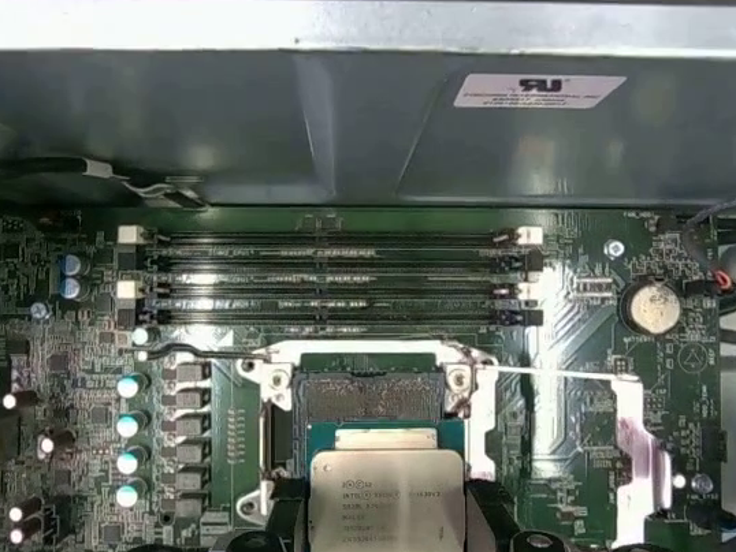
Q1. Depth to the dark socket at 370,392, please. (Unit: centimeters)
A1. 21.0 cm

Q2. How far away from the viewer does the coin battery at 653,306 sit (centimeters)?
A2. 21.5 cm

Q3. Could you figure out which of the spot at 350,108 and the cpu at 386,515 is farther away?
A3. the cpu at 386,515

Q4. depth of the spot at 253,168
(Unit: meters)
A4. 0.169 m

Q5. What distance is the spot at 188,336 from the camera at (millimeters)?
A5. 212 mm

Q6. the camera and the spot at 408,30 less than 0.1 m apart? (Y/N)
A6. Y

